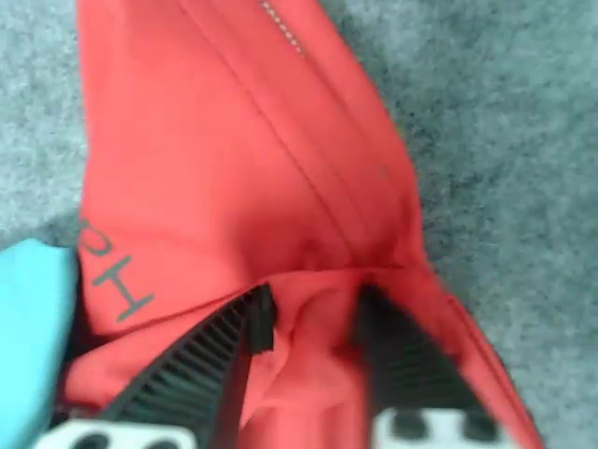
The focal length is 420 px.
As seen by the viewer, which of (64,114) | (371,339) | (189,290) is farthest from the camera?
(64,114)

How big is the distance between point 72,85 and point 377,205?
4.35 inches

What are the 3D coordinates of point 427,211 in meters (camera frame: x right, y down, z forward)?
(0.038, -0.004, 0.124)

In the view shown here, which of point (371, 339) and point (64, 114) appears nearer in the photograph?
point (371, 339)

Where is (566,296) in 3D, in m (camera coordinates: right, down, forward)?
(0.076, 0.020, 0.120)

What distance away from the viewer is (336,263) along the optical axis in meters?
0.121

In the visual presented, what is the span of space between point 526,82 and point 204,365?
110 mm

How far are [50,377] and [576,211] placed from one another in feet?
0.533

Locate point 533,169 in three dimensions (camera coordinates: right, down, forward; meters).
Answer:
(0.065, -0.015, 0.117)

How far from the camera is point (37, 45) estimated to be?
0.145 m

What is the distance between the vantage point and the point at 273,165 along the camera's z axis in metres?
0.124

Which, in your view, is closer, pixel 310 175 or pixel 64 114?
pixel 310 175

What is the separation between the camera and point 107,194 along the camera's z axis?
0.132 m

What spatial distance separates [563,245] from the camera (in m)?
0.118

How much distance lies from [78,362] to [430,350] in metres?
0.110

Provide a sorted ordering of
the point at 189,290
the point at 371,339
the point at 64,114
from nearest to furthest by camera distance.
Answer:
the point at 371,339 → the point at 189,290 → the point at 64,114

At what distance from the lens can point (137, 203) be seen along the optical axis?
0.131 m

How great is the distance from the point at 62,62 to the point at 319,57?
0.293ft

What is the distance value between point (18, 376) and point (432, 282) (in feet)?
0.418

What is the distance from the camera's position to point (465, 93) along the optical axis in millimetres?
117

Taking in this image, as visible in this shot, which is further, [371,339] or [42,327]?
[42,327]

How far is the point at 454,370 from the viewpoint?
91 millimetres

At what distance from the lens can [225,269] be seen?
0.123 meters
